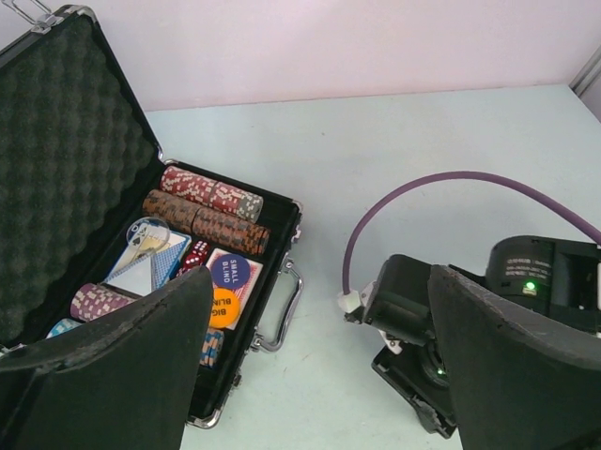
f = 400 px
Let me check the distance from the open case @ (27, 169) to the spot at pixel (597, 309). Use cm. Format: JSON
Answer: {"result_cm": 47.4}
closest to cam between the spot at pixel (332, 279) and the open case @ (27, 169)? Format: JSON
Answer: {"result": "open case @ (27, 169)"}
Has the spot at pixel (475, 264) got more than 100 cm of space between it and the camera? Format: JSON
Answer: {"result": false}
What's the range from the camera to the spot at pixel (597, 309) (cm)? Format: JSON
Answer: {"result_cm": 22.0}
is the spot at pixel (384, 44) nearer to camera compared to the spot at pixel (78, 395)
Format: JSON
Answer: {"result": false}
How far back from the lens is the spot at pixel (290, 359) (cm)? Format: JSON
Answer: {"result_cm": 47.8}
